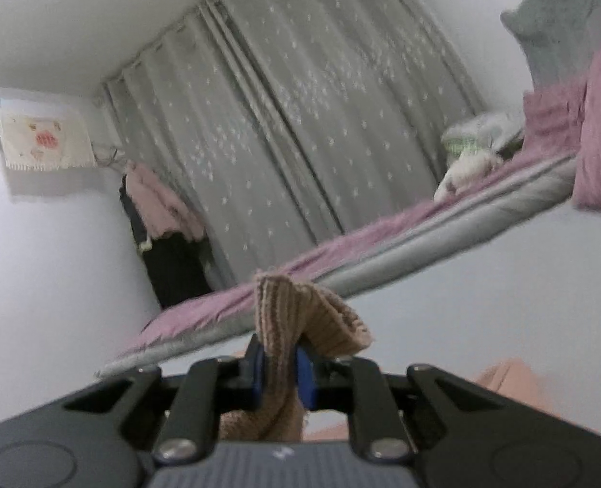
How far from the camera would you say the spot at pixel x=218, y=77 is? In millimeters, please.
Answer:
2456 mm
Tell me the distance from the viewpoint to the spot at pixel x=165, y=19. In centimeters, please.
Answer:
240.2 cm
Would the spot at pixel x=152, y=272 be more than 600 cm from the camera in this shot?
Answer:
No
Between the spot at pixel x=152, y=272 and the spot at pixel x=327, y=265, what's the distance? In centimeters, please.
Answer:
204.0 cm
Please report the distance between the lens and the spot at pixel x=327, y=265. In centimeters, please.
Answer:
92.2 cm
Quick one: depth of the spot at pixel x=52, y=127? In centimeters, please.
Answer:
208.9 cm
